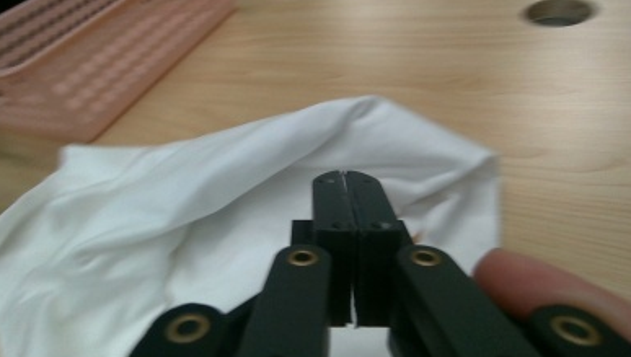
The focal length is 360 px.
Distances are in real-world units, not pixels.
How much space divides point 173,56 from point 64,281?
281 mm

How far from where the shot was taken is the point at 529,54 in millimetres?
253

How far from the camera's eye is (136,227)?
7.77 inches

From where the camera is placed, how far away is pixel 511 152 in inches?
7.89

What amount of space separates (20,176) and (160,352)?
0.36 m

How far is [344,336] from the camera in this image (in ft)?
0.51

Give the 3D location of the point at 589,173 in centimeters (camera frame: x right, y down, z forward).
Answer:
(13.9, -0.2, 17.9)

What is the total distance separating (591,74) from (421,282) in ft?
0.78

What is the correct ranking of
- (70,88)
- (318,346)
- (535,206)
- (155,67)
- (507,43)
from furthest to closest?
(155,67), (70,88), (507,43), (535,206), (318,346)

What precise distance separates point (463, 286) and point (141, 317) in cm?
17.7

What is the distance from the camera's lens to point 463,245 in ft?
0.56

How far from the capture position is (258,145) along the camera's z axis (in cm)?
19.8

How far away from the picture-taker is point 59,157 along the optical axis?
1.053 ft

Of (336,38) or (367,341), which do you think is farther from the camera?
(336,38)

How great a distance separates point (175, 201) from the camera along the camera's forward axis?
0.644ft

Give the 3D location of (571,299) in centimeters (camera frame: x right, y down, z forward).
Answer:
(4.7, 2.2, 6.4)

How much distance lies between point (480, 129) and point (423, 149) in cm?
4.5

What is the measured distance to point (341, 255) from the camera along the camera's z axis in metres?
0.08

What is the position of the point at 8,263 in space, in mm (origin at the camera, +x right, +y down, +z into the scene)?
(-206, 57, 236)

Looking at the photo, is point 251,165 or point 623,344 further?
point 251,165

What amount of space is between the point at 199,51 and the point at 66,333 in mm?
320

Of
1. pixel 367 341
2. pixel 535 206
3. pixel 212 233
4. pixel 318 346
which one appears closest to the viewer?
pixel 318 346

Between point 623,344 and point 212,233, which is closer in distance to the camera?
point 623,344
